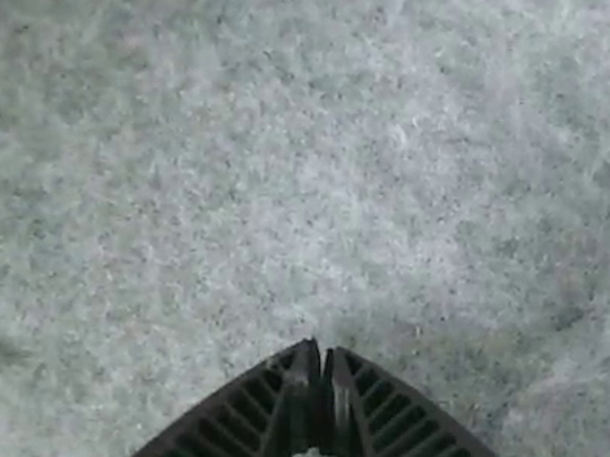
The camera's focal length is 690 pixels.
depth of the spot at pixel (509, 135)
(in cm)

Its depth is about 16.3cm.

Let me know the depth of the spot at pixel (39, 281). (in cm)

Maybe 14.7cm.

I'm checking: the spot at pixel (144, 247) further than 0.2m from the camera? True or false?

false

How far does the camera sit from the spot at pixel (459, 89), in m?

I'd say 0.165m.

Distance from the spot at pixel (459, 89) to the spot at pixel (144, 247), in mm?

Straight line: 81mm.

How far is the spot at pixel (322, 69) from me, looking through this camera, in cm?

The depth is 16.3cm.

